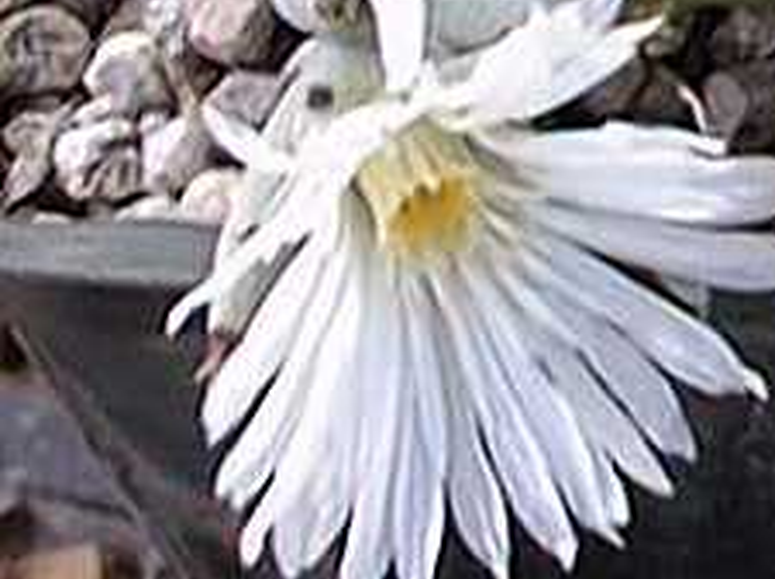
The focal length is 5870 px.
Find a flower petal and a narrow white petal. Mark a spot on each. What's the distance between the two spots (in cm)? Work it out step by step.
Flower petal: at (377, 446), depth ≈ 23.8 cm
Narrow white petal: at (315, 432), depth ≈ 23.6 cm
Offset in the image plane ≈ 0.3 cm
Depth offset = 23.8 - 23.6 = 0.2 cm
Straight-line distance = sqrt(offset in the image plane^2 + depth offset^2) = sqrt(0.3^2 + 0.2^2) = 0.4 cm
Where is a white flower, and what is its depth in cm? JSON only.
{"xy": [473, 298], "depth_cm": 23.8}
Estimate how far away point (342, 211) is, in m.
0.235
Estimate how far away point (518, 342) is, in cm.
23.9
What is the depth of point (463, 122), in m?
0.233
